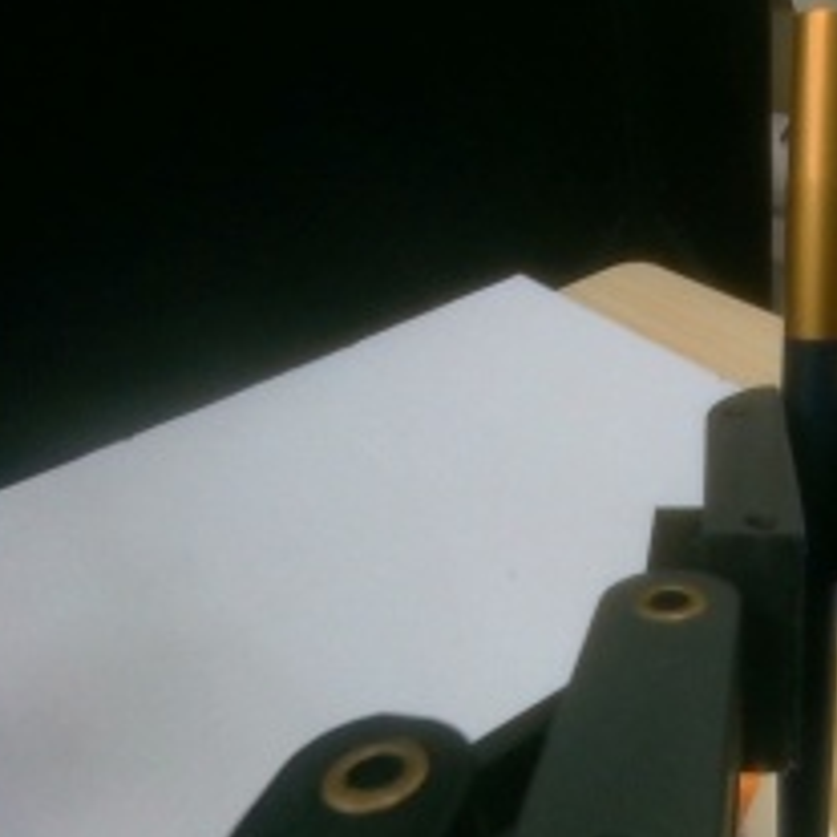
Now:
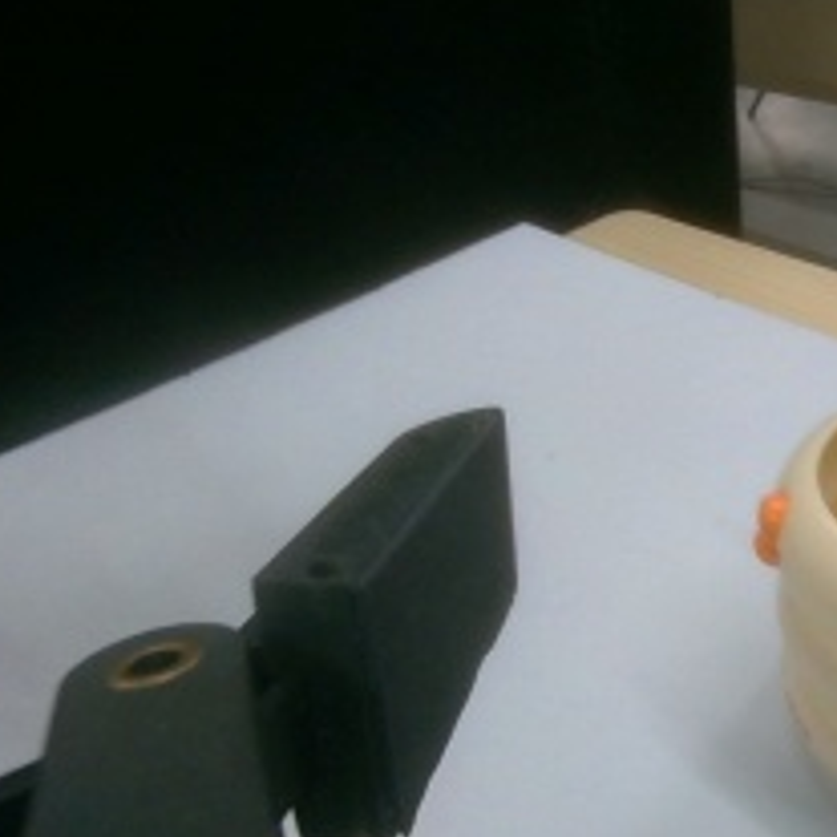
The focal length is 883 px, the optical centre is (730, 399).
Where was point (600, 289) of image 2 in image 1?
[588, 360]
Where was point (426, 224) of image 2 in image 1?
[432, 251]
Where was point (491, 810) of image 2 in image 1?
out of view
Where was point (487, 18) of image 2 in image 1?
[506, 40]
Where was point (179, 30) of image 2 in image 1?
[176, 46]
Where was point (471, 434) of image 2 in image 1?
on the gripper
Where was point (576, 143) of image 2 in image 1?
[595, 171]
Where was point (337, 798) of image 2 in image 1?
on the gripper
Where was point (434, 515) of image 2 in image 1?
on the gripper
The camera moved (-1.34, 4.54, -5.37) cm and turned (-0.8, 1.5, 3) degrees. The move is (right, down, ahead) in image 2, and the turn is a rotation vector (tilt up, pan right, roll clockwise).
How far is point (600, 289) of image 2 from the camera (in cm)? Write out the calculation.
Same point in image 1: (588, 360)
Lens distortion: small
Corrected for the turn = (588, 360) rotated by (0.8, -1.5, -3) degrees = (562, 356)
Disparity in y = 356 - 289 = 67 px
Pixels from centre = 356 - 399 = -43 px
Depth = (focal length * move down - pixels from centre * move ahead) / disparity = (883 * 4.54 - (-43) * (-5.37)) / 67 = (4008.82 - 230.91) / 67 = 3777.91 / 67 = 56.4 cm
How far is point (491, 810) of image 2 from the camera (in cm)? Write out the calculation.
Same point in image 1: out of view, so can't triangulate
Depth by eye ~ 27.7 cm
